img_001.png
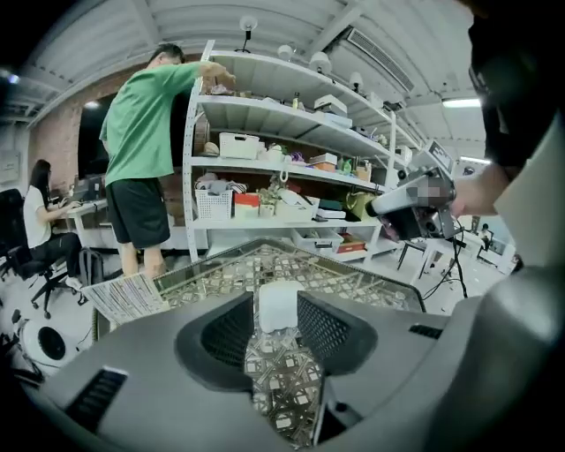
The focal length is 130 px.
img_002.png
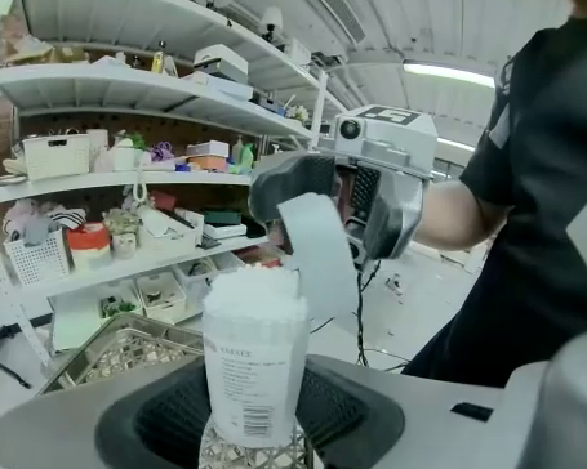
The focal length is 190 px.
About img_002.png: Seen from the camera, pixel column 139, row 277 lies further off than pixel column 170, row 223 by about 22.4 cm.
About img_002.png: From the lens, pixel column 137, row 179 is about 64.6 cm away.
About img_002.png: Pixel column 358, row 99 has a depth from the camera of 294.1 cm.
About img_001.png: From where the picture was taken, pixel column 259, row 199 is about 111.2 cm away.
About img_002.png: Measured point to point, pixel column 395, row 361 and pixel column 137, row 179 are 210.7 cm apart.
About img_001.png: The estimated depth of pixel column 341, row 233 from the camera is 192.6 cm.
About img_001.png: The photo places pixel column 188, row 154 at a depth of 67.5 cm.
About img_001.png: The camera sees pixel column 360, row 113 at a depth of 111.3 cm.
